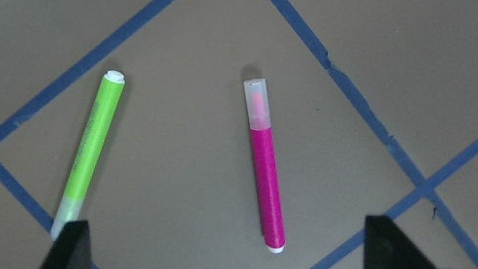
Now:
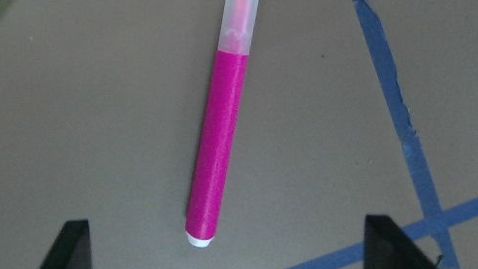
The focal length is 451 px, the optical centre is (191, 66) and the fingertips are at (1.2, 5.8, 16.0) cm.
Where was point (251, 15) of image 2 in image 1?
[265, 101]
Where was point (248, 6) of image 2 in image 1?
[261, 96]
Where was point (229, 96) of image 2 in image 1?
[267, 157]
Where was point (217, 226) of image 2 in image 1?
[285, 236]
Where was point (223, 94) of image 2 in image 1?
[263, 156]
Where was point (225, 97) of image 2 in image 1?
[265, 158]
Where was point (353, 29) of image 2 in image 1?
[331, 87]
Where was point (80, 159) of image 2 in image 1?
[185, 220]
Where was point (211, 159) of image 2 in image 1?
[268, 197]
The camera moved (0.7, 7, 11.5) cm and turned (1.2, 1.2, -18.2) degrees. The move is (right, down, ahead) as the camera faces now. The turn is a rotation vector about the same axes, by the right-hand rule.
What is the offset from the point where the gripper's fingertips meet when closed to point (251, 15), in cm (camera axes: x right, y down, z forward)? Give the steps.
In image 1: (265, 101)
Lens distortion: small
Corrected for the turn = (265, 101) rotated by (-1.2, -1.2, 18.2) degrees = (240, 130)
Shift in y = 130 − 15 = 115 px
Pixels from centre = 130 − 66 = 64 px
Depth = (focal length × move down − pixels from centre × move ahead) / shift = (451 × 7 − 64 × 11.5) / 115 = (3157 − 736) / 115 = 2421 / 115 = 21.1 cm
Right of the camera = (x − centre x) × depth / focal length = (251 − 191) × 21.1 / 451 = 2.8 cm
Down from the camera = (y − centre y) × depth / focal length = (15 − 66) × 21.1 / 451 = -2.4 cm
Offset = (right, down, depth) − fingertips = (2.8, -2.4, 21.1) − (1.2, 5.8, 16.0) = (1.6, -8.2, 5.1) cm
Would closing now pinch that exact spot? no
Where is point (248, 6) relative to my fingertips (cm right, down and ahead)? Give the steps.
In image 1: (261, 96)
Lens distortion: small
Corrected for the turn = (261, 96) rotated by (-1.2, -1.2, 18.2) degrees = (237, 124)
Shift in y = 124 − 6 = 118 px
Pixels from centre = 124 − 66 = 58 px
Depth = (focal length × move down − pixels from centre × move ahead) / shift = (451 × 7 − 58 × 11.5) / 118 = (3157 − 667) / 118 = 2490 / 118 = 21.1 cm
Right of the camera = (x − centre x) × depth / focal length = (248 − 191) × 21.1 / 451 = 2.7 cm
Down from the camera = (y − centre y) × depth / focal length = (6 − 66) × 21.1 / 451 = -2.8 cm
Offset = (right, down, depth) − fingertips = (2.7, -2.8, 21.1) − (1.2, 5.8, 16.0) = (1.5, -8.6, 5.1) cm
Would closing now pinch that exact spot? no
